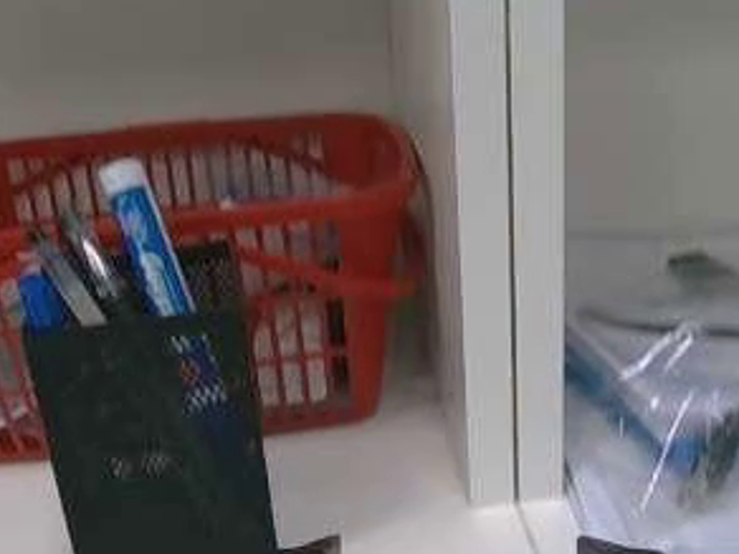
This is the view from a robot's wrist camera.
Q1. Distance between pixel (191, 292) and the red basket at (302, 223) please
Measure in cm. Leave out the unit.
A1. 6

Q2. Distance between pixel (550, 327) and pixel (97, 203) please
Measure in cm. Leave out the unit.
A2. 30

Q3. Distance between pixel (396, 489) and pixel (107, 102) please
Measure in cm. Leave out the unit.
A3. 28

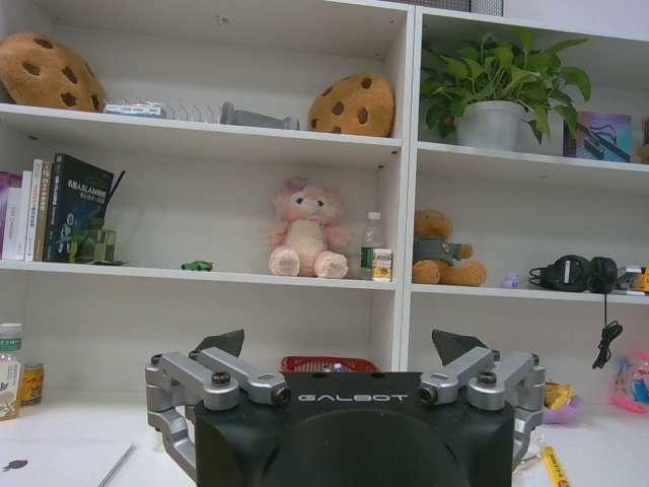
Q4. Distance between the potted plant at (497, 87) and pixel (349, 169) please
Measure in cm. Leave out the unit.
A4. 44

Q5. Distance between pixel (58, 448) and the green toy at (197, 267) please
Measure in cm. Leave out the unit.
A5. 44

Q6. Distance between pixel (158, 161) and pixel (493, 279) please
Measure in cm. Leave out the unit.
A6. 105

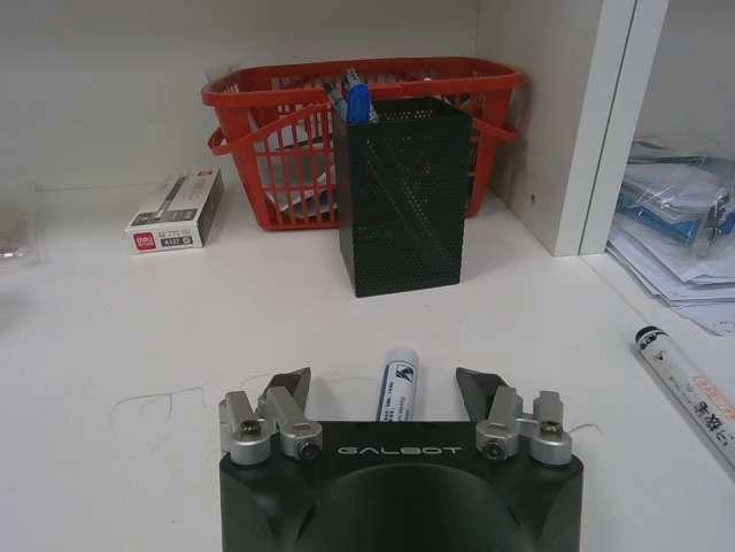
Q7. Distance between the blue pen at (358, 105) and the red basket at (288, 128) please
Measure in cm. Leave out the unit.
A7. 11

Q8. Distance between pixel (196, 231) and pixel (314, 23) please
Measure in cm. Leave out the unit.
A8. 25

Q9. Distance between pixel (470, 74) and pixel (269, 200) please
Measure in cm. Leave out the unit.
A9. 25

